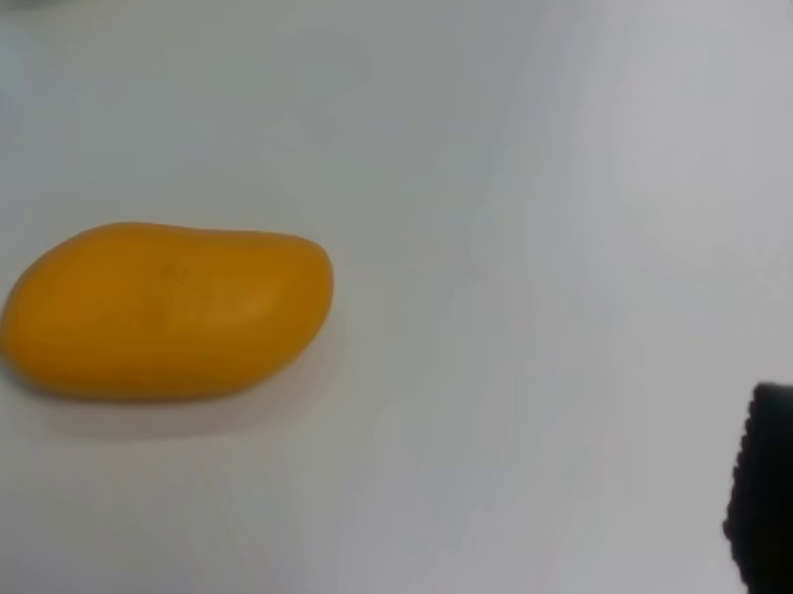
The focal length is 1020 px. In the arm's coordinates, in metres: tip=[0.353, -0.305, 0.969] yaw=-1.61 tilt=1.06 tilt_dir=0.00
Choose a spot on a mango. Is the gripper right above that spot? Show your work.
Mango: at (163, 311)
Going straight down, the gripper lands: below the image
Offset right in the image ≈ -0.062 m
Offset up in the image ≈ 0.139 m
Image right, in the arm's axes = (cos(yaw), sin(yaw)) = (cos(-1.61), sin(-1.61)) = (-0.039, -0.999)
Image up, in the arm's axes = (-sin(yaw), cos(yaw)) = (0.999, -0.039)
Move = offset right × image right + offset up × image up = -0.062 × (-0.039, -0.999) + 0.139 × (0.999, -0.039) = (0.141, 0.057) m
New position = tip + move = (0.353, -0.305) + (0.141, 0.057) = (0.494, -0.248) m
Distance to move = √(0.141² + 0.057²) = 0.152 m
Lined up (within 0.02 m)? 0.152 ≥ 0.02, so no
